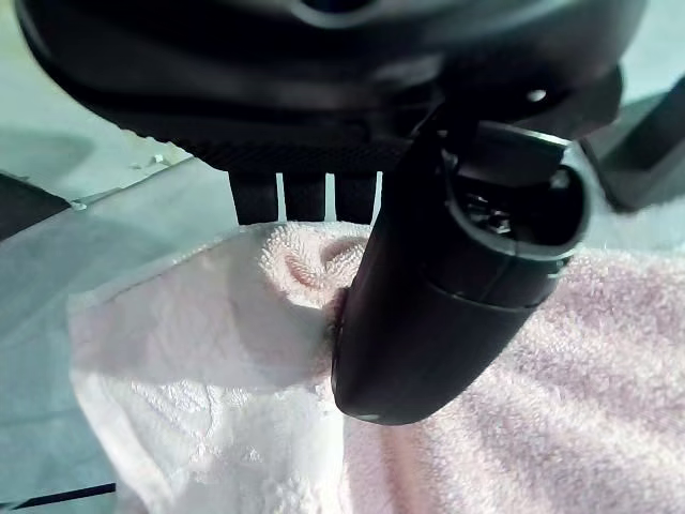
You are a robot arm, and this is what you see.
depth to the surface at [355, 137] (centimeters) ... 5.9
point-to-point distance the surface at [455, 383]–the surface at [176, 96] (centimeters) ... 7.2
the surface at [12, 41] observed depth (centimeters) ... 13.2
